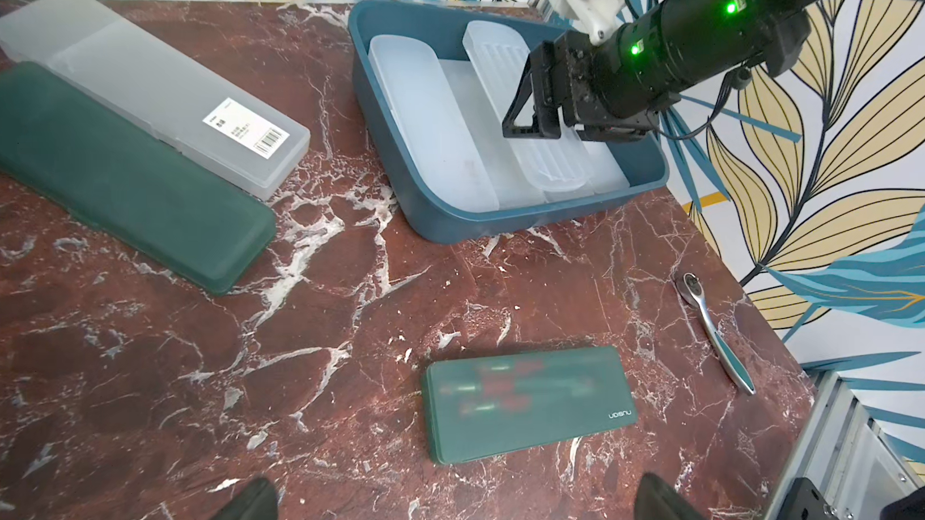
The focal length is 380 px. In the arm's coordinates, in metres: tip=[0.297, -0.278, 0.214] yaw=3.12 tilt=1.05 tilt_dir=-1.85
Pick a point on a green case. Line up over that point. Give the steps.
Green case: pixel (22, 119)
Going straight down, the gripper lands at: (332, 503)
Offset right in the image ≈ -0.235 m
Offset up in the image ≈ 0.205 m
Image right, in the arm's axes = (cos(yaw), sin(yaw)) = (cos(3.12), sin(3.12)) = (-1.000, 0.022)
Image up, in the arm's axes = (-sin(yaw), cos(yaw)) = (-0.022, -1.000)
Move = offset right * image right + offset up * image up = -0.235 * (-1.000, 0.022) + 0.205 * (-0.022, -1.000) = (0.230, -0.210) m
Goal = tip + move = (0.297, -0.278) + (0.230, -0.210) = (0.527, -0.488) m
Length of the move = sqrt(0.230^2 + (-0.210)^2) = 0.311 m
Lined up before the move (within 0.02 m)? 0.311 >= 0.02, so no
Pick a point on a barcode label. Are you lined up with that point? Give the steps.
Barcode label: pixel (230, 119)
Going straight down, the gripper lands at: (332, 503)
Offset right in the image ≈ -0.124 m
Offset up in the image ≈ 0.253 m
Image right, in the arm's axes = (cos(yaw), sin(yaw)) = (cos(3.12), sin(3.12)) = (-1.000, 0.022)
Image up, in the arm's axes = (-sin(yaw), cos(yaw)) = (-0.022, -1.000)
Move = offset right * image right + offset up * image up = -0.124 * (-1.000, 0.022) + 0.253 * (-0.022, -1.000) = (0.118, -0.256) m
Goal = tip + move = (0.297, -0.278) + (0.118, -0.256) = (0.415, -0.534) m
Length of the move = sqrt(0.118^2 + (-0.256)^2) = 0.282 m
Lined up (within 0.02 m)? 0.282 >= 0.02, so no
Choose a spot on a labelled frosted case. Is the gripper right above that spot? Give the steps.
Labelled frosted case: pixel (64, 32)
Going straight down, the gripper lands at: (332, 503)
Offset right in the image ≈ -0.248 m
Offset up in the image ≈ 0.291 m
Image right, in the arm's axes = (cos(yaw), sin(yaw)) = (cos(3.12), sin(3.12)) = (-1.000, 0.022)
Image up, in the arm's axes = (-sin(yaw), cos(yaw)) = (-0.022, -1.000)
Move = offset right * image right + offset up * image up = -0.248 * (-1.000, 0.022) + 0.291 * (-0.022, -1.000) = (0.242, -0.296) m
Goal = tip + move = (0.297, -0.278) + (0.242, -0.296) = (0.539, -0.574) m
Length of the move = sqrt(0.242^2 + (-0.296)^2) = 0.382 m
Lined up (within 0.02 m)? 0.382 >= 0.02, so no
